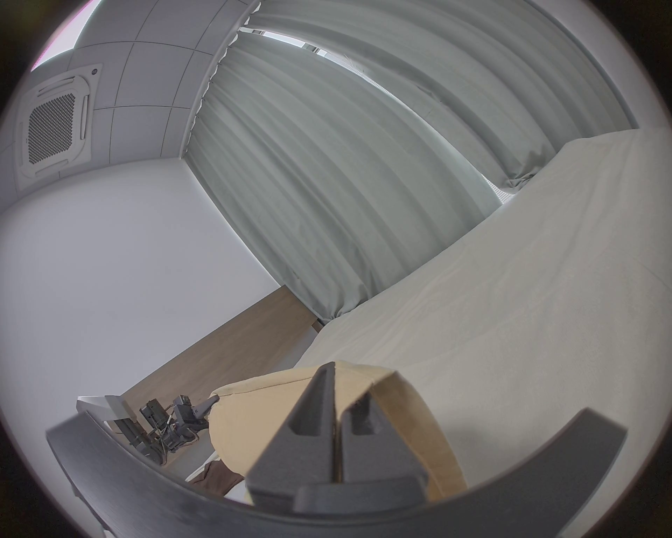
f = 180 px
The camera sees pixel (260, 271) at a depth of 58.9 in.
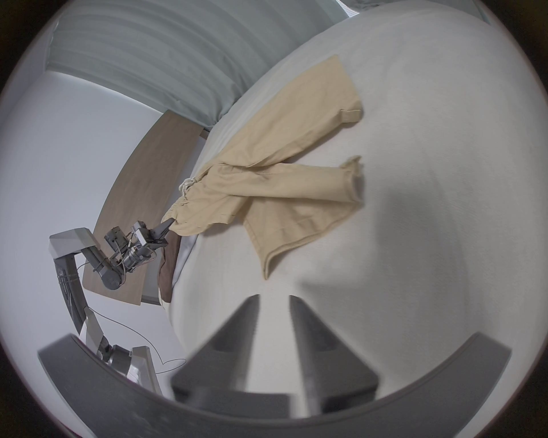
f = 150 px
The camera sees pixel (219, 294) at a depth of 8.8 in.
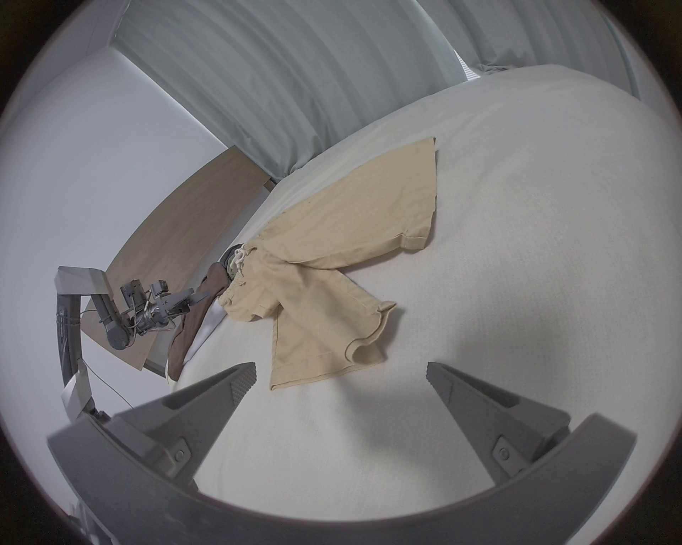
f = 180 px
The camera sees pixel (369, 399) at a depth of 4.5 in.
